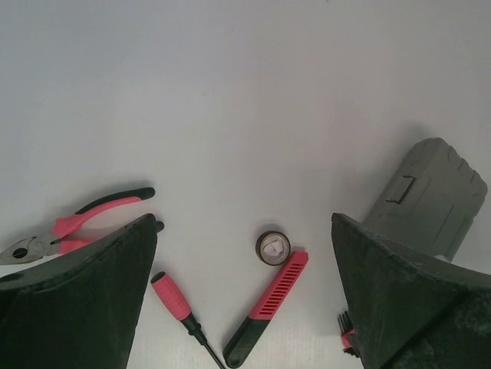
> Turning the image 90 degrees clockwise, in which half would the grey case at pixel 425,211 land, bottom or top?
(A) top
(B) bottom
(B)
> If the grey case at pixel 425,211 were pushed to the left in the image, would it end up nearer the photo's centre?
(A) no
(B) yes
(B)
